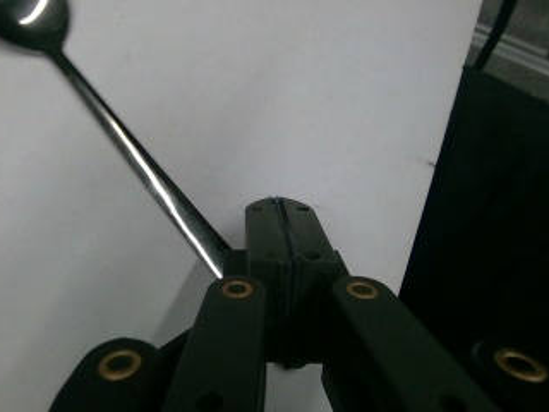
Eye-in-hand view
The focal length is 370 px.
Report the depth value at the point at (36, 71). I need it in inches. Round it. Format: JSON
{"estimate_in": 5}
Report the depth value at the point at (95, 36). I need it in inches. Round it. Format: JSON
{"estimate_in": 5}
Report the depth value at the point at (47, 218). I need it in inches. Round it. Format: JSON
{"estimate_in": 4}
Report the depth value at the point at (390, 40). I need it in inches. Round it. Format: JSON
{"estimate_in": 6}
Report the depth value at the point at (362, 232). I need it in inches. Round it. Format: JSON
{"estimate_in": 5}
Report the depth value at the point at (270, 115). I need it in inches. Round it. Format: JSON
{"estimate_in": 5}
